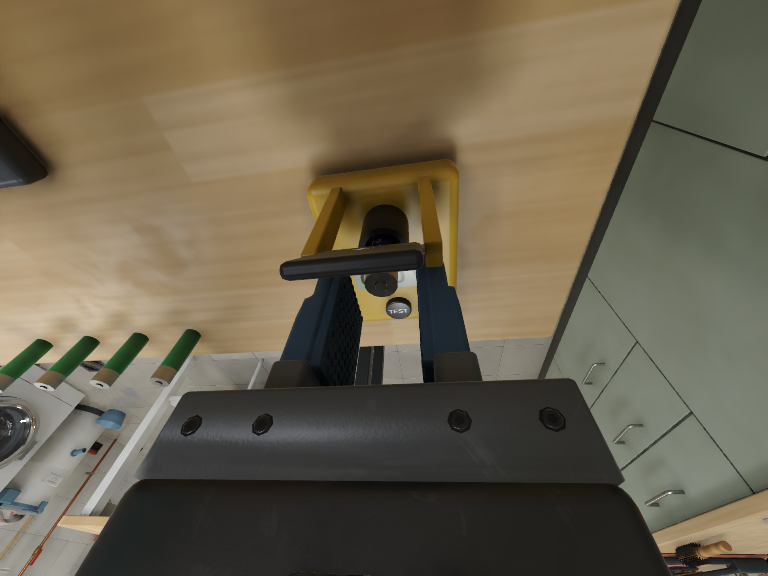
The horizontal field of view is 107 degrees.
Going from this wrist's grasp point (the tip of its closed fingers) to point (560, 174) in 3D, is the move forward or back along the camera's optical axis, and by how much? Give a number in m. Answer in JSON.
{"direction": "forward", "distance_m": 0.021}

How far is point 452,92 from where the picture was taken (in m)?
0.131

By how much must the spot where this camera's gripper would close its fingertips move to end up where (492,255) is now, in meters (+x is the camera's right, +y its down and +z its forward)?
(0.071, -0.023, 0.058)

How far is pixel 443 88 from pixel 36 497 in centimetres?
352.9

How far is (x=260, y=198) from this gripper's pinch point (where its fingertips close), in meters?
0.101

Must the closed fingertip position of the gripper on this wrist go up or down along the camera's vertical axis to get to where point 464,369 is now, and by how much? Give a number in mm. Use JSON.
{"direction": "down", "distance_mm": 20}

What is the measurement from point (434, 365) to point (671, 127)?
1.051 metres

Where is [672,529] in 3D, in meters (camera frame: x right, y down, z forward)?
(0.799, 0.669, 0.786)

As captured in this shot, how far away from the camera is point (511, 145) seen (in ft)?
0.474

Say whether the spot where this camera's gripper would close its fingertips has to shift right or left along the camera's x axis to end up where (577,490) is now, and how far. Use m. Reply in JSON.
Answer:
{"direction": "right", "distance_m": 0.031}

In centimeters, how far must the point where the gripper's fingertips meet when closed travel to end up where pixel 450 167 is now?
6.7

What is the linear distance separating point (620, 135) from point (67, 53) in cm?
26.1

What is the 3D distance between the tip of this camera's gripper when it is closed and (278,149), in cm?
9.6

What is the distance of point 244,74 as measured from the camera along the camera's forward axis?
0.427 ft

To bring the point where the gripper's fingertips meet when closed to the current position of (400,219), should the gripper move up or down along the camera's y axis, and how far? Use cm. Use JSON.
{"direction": "up", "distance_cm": 3.5}

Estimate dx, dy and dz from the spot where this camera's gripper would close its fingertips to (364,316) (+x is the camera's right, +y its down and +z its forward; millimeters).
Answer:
(-15, 20, 74)

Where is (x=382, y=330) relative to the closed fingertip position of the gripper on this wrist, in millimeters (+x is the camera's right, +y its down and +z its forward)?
(-3, 36, 114)

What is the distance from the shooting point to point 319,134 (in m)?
0.145

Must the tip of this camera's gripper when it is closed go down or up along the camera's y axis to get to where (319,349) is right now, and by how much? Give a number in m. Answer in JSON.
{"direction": "down", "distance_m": 0.018}

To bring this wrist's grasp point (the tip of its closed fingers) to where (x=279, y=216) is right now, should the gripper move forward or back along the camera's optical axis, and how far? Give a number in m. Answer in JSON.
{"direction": "forward", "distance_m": 0.046}
